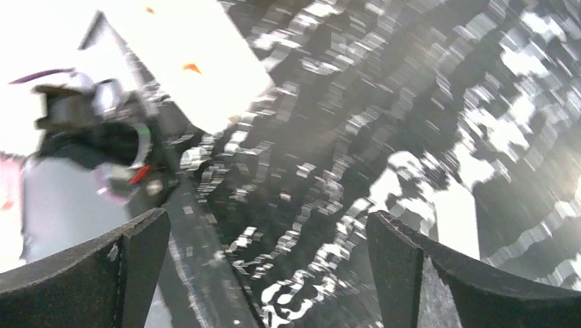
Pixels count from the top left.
Which is more close to camera, the surface at (x=548, y=279) or the surface at (x=175, y=221)?
[1] the surface at (x=548, y=279) [2] the surface at (x=175, y=221)
Answer: [1] the surface at (x=548, y=279)
How far are the surface at (x=346, y=139) and the surface at (x=228, y=285) from each other?
[1] 205 millimeters [2] 131 millimeters [3] 321 millimeters
Answer: [1] 205 millimeters
Please report the distance between the lens and the surface at (x=521, y=212).
[1] 904 millimeters [2] 484 millimeters [3] 259 millimeters [4] 139 millimeters
Answer: [3] 259 millimeters
Please identify which of the surface at (x=114, y=129) and the surface at (x=346, y=139) is nearest the camera.
[1] the surface at (x=346, y=139) [2] the surface at (x=114, y=129)
Answer: [1] the surface at (x=346, y=139)
How far are the surface at (x=175, y=221) and the surface at (x=444, y=266) from each other?
[1] 1116 millimeters [2] 436 millimeters [3] 697 millimeters
Answer: [2] 436 millimeters
Camera distance of the surface at (x=444, y=266)?
[1] 85 millimeters [2] 60 millimeters
Answer: [1] 85 millimeters
